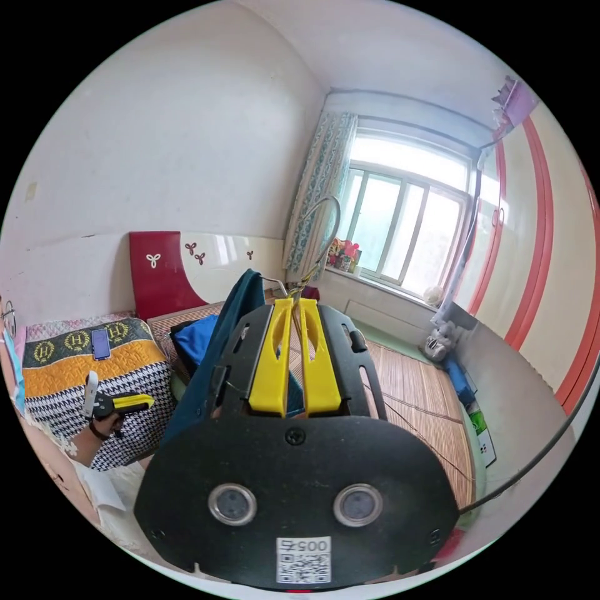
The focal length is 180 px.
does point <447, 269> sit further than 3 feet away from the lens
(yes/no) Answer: yes
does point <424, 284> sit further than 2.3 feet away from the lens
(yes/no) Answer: yes
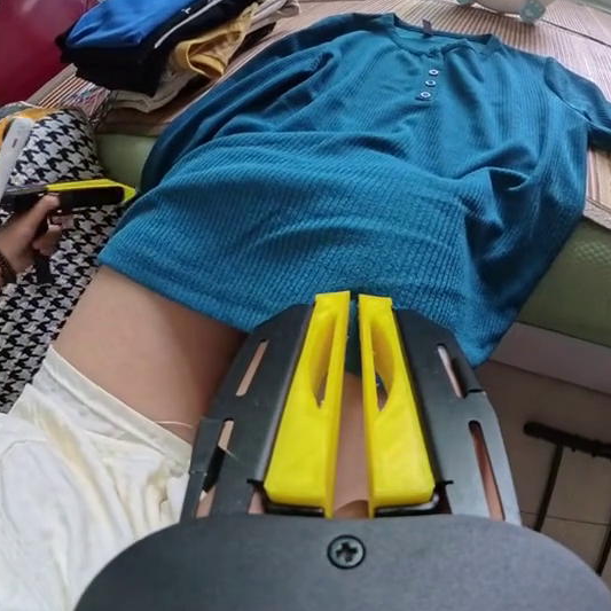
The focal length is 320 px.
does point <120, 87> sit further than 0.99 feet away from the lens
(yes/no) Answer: yes
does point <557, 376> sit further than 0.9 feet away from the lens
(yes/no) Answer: yes
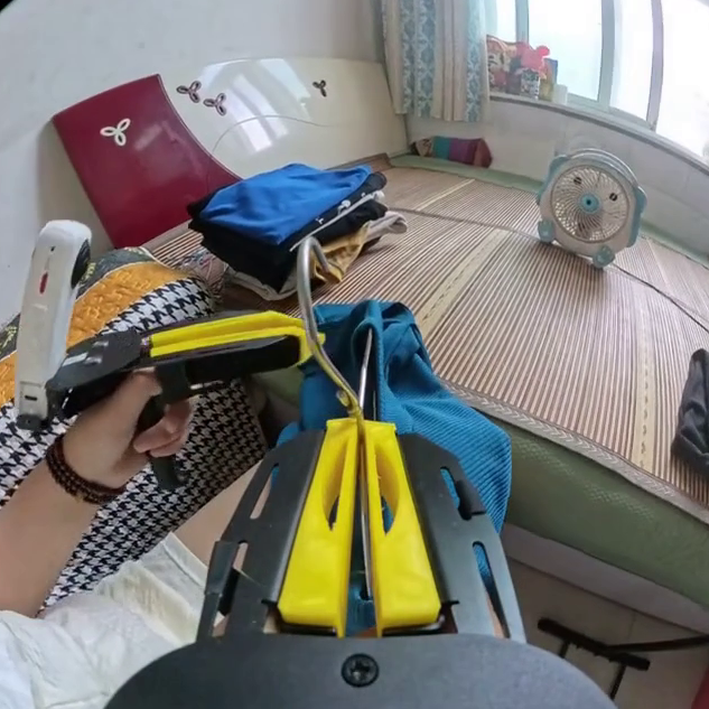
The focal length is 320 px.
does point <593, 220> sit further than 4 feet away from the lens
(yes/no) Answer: no
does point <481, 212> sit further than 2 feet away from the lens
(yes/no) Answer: yes
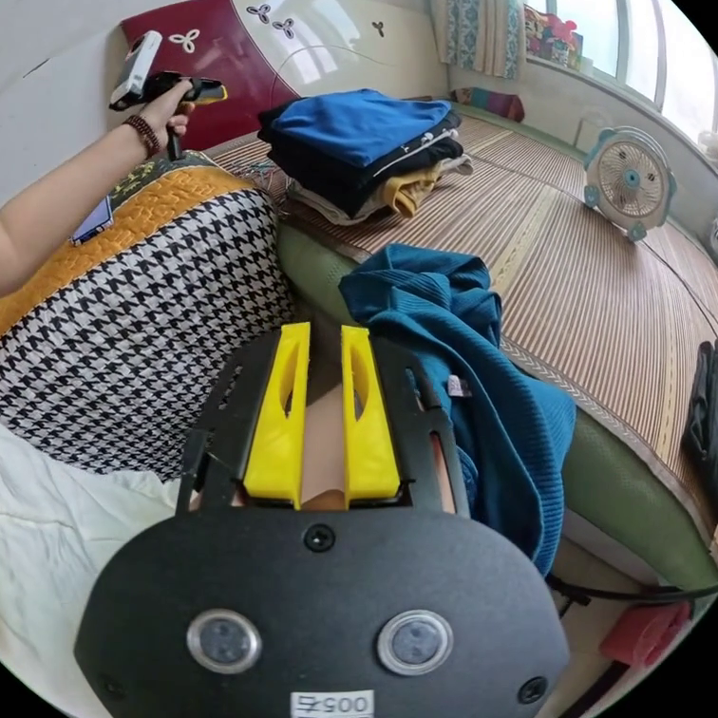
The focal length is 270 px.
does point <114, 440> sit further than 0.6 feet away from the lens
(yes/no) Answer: yes
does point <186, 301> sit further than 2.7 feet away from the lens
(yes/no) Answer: no
